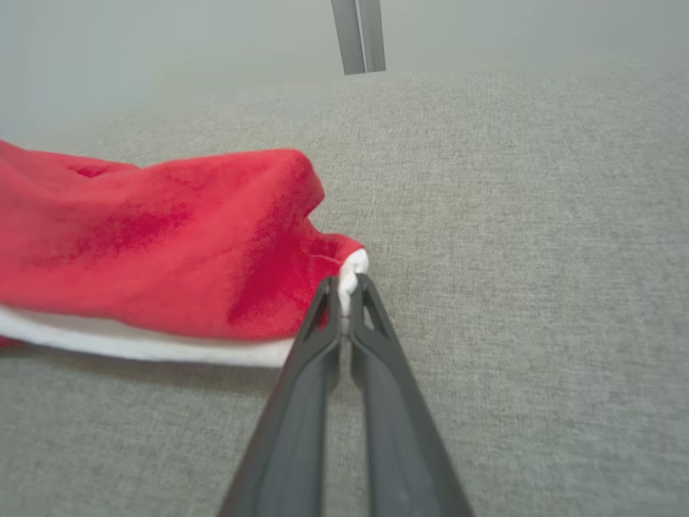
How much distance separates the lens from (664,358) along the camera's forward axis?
0.113 metres

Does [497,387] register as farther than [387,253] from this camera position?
No

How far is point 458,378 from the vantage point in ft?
0.394

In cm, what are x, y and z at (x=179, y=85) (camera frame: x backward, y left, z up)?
(-69.9, 33.7, 35.2)

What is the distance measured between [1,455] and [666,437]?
9.25 inches

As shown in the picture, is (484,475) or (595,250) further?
(595,250)

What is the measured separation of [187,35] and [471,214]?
2.278ft

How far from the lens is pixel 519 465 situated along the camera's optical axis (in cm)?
10.3

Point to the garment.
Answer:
[123,250]

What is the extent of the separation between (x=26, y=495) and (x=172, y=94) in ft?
2.532

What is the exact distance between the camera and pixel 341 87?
0.986 ft

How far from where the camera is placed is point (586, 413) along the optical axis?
107mm

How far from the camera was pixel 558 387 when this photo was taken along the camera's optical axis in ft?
0.372

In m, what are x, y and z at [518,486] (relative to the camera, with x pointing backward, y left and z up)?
(-0.100, -0.049, -0.064)

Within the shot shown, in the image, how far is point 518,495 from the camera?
99 mm

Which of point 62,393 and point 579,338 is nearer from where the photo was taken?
point 579,338

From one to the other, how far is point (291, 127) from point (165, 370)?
0.184 m

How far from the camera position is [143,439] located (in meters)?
0.126
